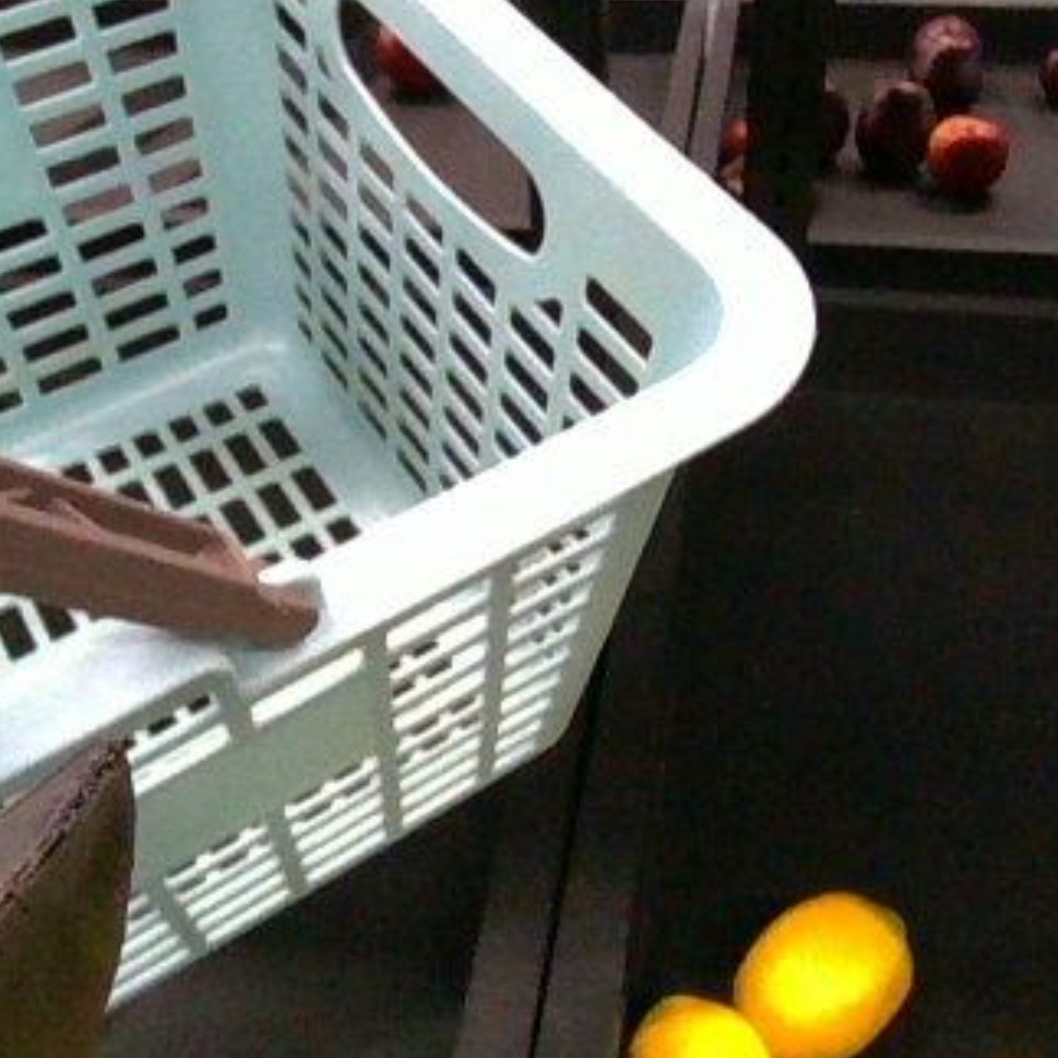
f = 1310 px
Input: Which side should I shove the smooth yellow oval lemon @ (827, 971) from, right or left, so it slides out of the frame across the closer side edge?
Output: left
Input: Is the right half of the image free of the smooth yellow oval lemon?
Output: no
